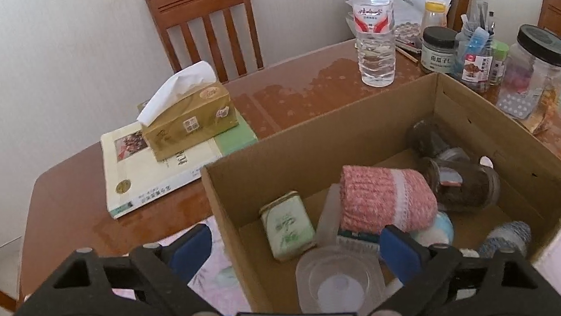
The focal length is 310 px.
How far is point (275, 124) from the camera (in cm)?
47.4
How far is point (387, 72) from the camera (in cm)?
49.3
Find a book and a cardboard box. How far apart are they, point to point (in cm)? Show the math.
Book: pixel (135, 179), depth ~ 39.0 cm
Cardboard box: pixel (206, 112), depth ~ 40.2 cm
Difference in the image plane ~ 13.9 cm
Depth difference = 40.2 - 39.0 = 1.2 cm
Straight-line distance = sqrt(difference in the image plane**2 + depth difference**2) = sqrt(13.9**2 + 1.2**2) = 14.0 cm
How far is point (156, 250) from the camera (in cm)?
10.0
